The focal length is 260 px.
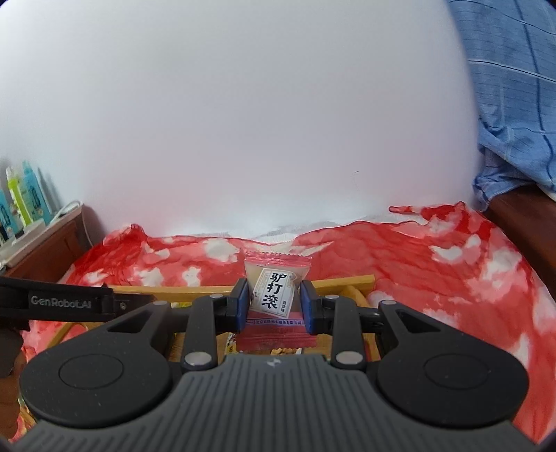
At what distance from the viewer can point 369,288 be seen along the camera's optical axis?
0.819 ft

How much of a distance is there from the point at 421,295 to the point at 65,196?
0.896m

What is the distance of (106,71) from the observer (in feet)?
1.373

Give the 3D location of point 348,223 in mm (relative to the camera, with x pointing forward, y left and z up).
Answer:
(483, -140, -3)

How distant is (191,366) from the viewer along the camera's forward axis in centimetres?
5.3

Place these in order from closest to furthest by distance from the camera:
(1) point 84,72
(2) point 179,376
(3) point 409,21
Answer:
(2) point 179,376 < (3) point 409,21 < (1) point 84,72

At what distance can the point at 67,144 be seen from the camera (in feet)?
1.705

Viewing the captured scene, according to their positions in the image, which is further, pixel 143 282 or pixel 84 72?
pixel 84 72

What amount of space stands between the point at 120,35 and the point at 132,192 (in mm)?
379

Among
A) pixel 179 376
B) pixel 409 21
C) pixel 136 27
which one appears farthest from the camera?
pixel 136 27

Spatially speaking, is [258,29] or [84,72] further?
[84,72]

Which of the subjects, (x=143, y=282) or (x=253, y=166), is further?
(x=253, y=166)

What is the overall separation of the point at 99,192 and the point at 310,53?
60.2 cm

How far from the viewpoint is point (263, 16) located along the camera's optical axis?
34.6 centimetres

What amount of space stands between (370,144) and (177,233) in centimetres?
46.3

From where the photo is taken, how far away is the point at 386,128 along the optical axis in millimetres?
408

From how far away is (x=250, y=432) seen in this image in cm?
3.4

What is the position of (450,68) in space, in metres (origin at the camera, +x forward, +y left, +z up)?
(0.326, -0.317, 0.276)

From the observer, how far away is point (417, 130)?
396mm

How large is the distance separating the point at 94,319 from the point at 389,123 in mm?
476

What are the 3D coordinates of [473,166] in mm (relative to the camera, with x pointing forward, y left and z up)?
(397, -395, 108)

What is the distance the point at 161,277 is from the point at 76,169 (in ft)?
1.527

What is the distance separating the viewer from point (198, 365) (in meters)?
0.054
